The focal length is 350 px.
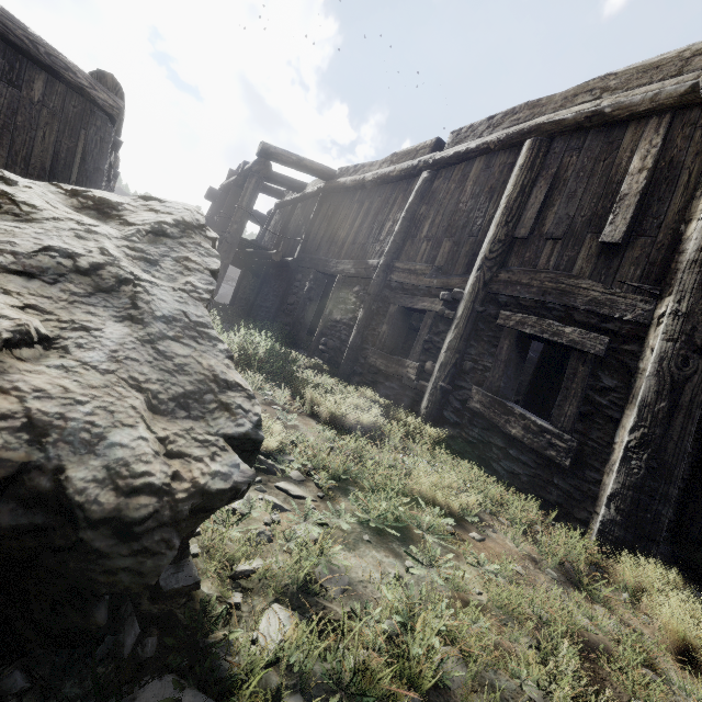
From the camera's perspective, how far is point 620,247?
13.1 feet

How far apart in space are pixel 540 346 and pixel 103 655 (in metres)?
15.3

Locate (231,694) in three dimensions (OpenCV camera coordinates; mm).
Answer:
(-352, 1018, 1039)

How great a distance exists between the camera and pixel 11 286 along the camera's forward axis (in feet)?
3.57

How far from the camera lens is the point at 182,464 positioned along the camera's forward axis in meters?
0.89

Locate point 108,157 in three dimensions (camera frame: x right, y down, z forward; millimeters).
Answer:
(-3953, -3150, 5711)

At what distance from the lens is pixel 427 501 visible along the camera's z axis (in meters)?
2.67

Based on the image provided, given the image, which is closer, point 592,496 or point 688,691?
point 688,691

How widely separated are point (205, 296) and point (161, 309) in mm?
251

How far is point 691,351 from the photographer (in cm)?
320

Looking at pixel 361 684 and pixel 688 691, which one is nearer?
pixel 361 684

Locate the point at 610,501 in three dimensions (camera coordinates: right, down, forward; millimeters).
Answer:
(2450, 1424, 3314)

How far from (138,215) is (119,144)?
714 cm

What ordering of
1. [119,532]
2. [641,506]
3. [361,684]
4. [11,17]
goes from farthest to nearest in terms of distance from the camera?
1. [11,17]
2. [641,506]
3. [361,684]
4. [119,532]

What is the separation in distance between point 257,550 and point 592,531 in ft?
11.0

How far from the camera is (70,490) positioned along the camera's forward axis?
723mm

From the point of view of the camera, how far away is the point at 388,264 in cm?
719

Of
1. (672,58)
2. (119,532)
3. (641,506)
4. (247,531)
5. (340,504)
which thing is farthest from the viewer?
(672,58)

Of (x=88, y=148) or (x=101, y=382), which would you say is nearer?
(x=101, y=382)

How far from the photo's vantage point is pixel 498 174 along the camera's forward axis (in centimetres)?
578

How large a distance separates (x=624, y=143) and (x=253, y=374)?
544 cm

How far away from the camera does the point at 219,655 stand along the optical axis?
109 cm

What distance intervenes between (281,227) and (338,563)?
511 inches
